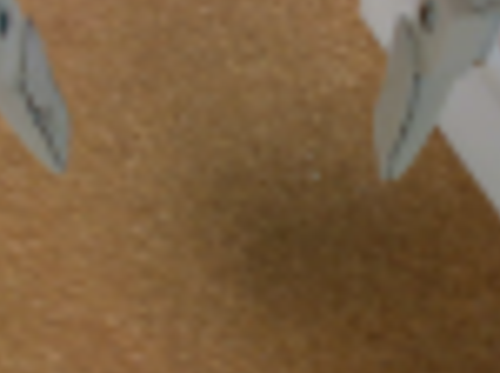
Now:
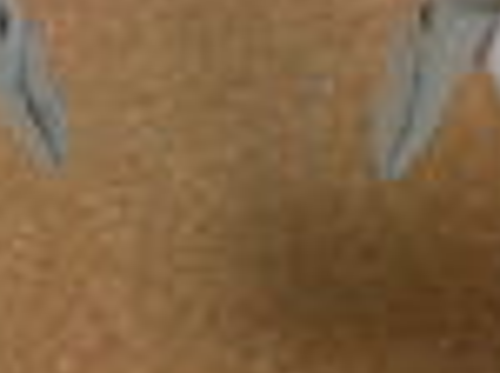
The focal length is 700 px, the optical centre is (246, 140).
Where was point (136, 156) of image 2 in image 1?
[153, 267]
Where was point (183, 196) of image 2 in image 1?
[205, 302]
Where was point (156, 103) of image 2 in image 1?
[160, 209]
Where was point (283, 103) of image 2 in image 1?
[277, 195]
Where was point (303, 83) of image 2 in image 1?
[291, 173]
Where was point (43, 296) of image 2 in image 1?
out of view
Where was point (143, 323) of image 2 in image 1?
out of view
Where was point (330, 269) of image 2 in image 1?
[351, 355]
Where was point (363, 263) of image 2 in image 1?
[378, 344]
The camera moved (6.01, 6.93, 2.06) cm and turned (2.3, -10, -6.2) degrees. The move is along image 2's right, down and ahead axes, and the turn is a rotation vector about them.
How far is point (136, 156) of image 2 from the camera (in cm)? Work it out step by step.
Same point in image 1: (153, 267)
Lens distortion: small
Corrected for the turn = (153, 267) rotated by (-2.3, 10, 6.2) degrees = (261, 291)
Disparity in y = 291 - 156 = 135 px
Pixels from centre = 291 - 140 = 151 px
Depth = (focal length · move down - pixels from centre · move ahead) / disparity = (700 · 6.93 - 151 · 2.06) / 135 = (4851 - 311.06) / 135 = 4539.94 / 135 = 33.6 cm
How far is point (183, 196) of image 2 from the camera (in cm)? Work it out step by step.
Same point in image 1: (205, 302)
Lens distortion: small
Corrected for the turn = (205, 302) rotated by (-2.3, 10, 6.2) degrees = (308, 334)
Disparity in y = 334 - 196 = 138 px
Pixels from centre = 334 - 140 = 194 px
Depth = (focal length · move down - pixels from centre · move ahead) / disparity = (700 · 6.93 - 194 · 2.06) / 138 = (4851 - 399.64) / 138 = 4451.36 / 138 = 32.3 cm
